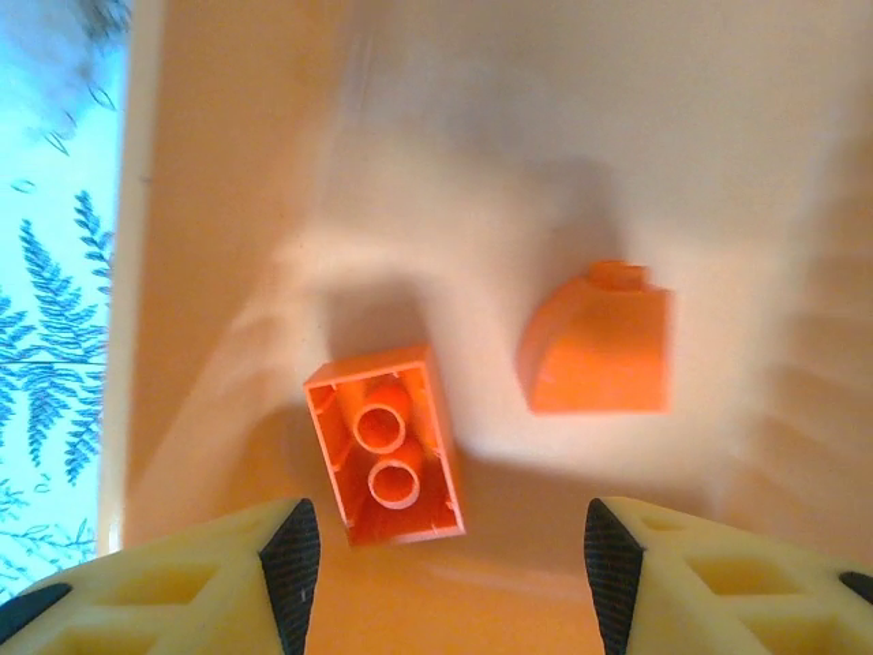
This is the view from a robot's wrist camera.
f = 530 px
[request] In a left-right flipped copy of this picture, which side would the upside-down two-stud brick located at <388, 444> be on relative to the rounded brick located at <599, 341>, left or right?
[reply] right
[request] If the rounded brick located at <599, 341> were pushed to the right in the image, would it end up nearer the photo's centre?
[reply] no
